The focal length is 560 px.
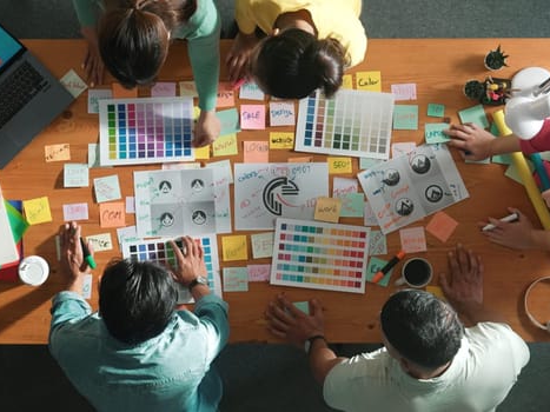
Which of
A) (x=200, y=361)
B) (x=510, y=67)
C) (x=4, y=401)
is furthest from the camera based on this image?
(x=4, y=401)

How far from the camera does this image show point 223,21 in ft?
7.67

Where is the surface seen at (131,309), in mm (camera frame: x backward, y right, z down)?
(-1265, -326, 233)

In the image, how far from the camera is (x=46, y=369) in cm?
227

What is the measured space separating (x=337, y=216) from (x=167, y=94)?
0.63m

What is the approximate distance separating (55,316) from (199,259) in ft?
1.37

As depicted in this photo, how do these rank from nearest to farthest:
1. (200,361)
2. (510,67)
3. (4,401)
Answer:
1. (200,361)
2. (510,67)
3. (4,401)

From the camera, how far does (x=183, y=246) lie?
1.64m

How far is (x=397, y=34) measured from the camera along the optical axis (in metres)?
2.38

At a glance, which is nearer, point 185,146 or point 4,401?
point 185,146

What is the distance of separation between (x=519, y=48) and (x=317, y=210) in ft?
2.58

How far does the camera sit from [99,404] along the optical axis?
1.45 meters

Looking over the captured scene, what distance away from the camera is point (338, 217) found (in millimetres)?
1678

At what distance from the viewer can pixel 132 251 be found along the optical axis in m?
1.65

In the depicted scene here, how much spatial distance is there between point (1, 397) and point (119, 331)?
52.3 inches

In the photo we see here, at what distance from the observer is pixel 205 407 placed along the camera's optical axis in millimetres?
1749

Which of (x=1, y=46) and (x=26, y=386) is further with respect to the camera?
(x=26, y=386)

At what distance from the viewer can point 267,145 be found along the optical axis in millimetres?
1682

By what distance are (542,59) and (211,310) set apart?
48.8 inches

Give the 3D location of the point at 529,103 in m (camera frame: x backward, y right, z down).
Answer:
(-1.48, 0.66, -0.27)

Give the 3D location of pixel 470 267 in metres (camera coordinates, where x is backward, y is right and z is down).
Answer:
(-1.66, 0.57, 0.18)

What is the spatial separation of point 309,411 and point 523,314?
1.00 meters

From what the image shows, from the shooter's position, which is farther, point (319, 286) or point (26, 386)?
point (26, 386)
